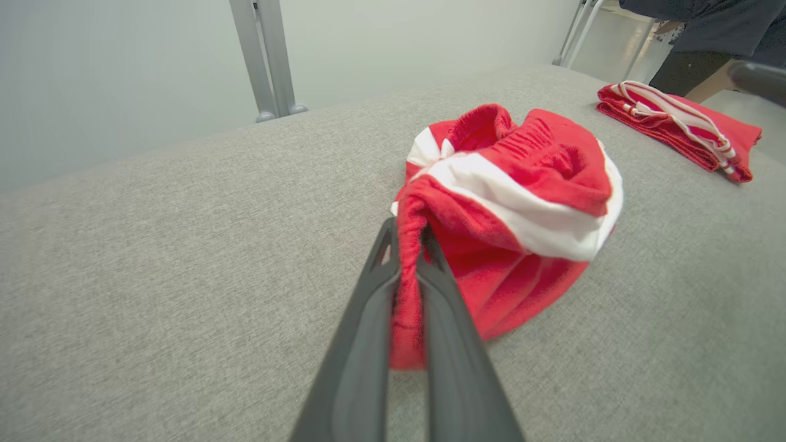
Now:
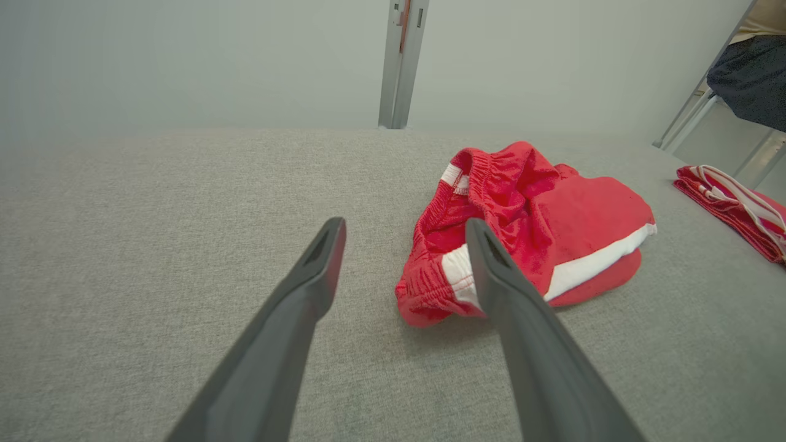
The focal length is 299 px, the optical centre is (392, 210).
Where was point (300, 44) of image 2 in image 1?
[110, 33]
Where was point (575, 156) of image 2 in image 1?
[491, 103]
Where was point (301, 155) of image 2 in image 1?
[121, 210]
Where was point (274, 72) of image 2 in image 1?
[88, 80]
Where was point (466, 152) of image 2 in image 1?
moved
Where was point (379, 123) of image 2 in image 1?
[260, 109]
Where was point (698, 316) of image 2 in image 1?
[677, 274]
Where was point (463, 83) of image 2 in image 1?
[346, 38]
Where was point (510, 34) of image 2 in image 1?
out of view
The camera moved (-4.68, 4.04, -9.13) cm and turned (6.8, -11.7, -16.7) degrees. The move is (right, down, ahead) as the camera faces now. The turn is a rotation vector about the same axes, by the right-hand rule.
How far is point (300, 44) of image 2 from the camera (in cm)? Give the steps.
Match in image 1: (110, 33)
Lens distortion: too large to triangulate
Depth by eye: about 60.7 cm
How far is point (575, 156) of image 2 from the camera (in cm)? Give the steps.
Match in image 1: (491, 103)
Lens distortion: small
With the camera's turn undone = (491, 103) rotated by (-6.8, 11.7, 16.7) degrees = (584, 176)
Parallax in y = 176 - 156 = 20 px
Pixels from centre = 176 - 210 = -34 px
Depth = (focal length * move down - pixels from centre * move ahead) / parallax = (299 * 4.04 - (-34) * (-9.13)) / 20 = (1207.96 - 310.42) / 20 = 897.54 / 20 = 44.9 cm
